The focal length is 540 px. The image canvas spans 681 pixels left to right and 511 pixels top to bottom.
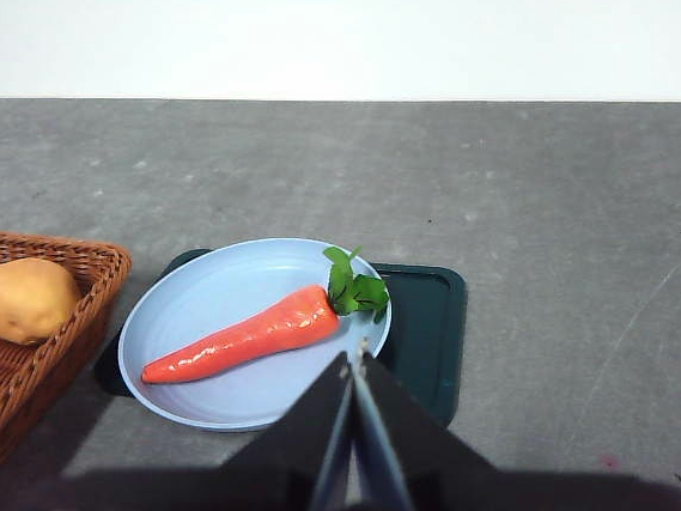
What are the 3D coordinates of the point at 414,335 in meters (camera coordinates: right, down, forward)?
(0.056, 0.061, 0.408)

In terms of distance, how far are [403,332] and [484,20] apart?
454 mm

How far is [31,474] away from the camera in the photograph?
351 millimetres

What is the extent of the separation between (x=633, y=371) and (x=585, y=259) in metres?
0.123

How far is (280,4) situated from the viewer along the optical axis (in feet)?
2.339

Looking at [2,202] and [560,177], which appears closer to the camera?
[560,177]

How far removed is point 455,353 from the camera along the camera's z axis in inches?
15.25

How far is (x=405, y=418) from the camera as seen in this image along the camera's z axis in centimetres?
9.3

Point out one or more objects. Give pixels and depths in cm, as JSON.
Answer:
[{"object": "tray", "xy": [421, 324], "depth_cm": 41.6}]

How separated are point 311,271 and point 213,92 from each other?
46.4 cm

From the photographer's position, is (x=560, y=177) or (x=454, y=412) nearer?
(x=454, y=412)

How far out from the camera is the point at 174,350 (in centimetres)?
40.8

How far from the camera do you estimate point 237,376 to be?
0.385 metres

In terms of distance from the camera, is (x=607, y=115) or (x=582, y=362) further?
(x=607, y=115)

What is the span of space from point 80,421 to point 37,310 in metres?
0.084

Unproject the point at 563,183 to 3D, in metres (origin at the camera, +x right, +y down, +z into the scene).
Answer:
(0.231, -0.075, 0.559)

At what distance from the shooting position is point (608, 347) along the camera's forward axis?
15.24 inches

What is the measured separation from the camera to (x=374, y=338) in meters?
0.390
